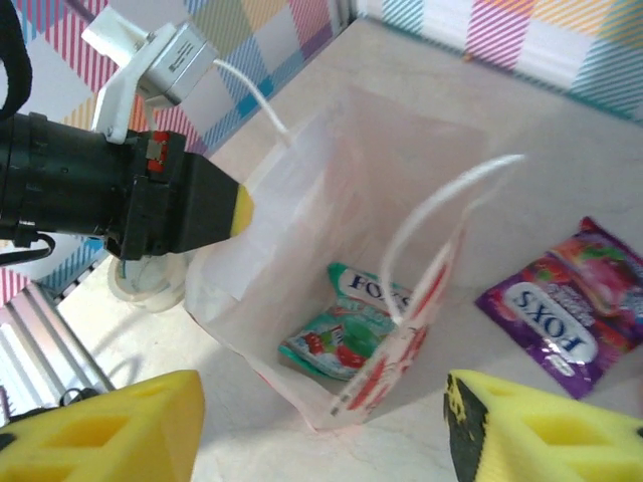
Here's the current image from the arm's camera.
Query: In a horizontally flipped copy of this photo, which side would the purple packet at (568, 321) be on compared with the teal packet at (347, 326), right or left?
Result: left
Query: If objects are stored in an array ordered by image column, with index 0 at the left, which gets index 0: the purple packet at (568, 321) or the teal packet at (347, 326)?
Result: the teal packet
